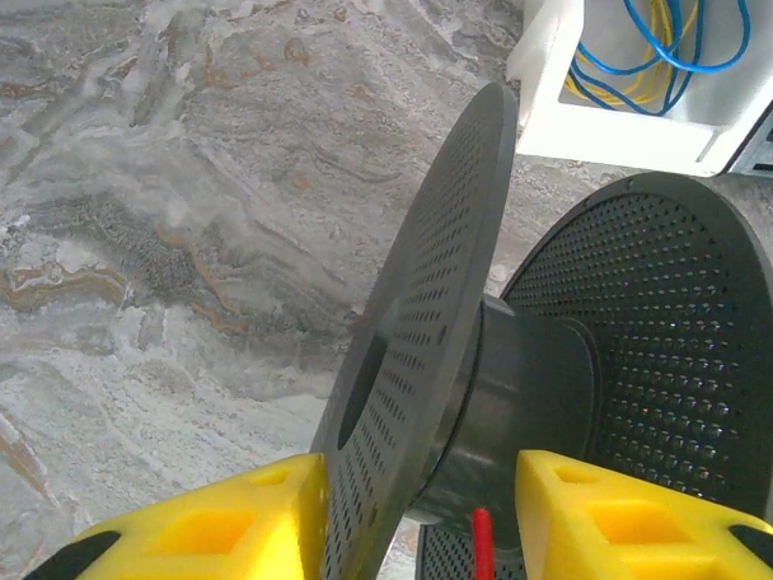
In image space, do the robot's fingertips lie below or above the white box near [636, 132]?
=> Below.
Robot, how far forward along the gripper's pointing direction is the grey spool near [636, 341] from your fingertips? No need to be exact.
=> 5 cm.
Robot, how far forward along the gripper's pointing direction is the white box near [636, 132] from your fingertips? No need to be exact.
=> 21 cm.
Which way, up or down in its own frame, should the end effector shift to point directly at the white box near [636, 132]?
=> Up.
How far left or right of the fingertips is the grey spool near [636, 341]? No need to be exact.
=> 6 cm to the right.
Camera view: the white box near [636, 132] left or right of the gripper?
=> Right.
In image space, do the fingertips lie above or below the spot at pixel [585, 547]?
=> Above.
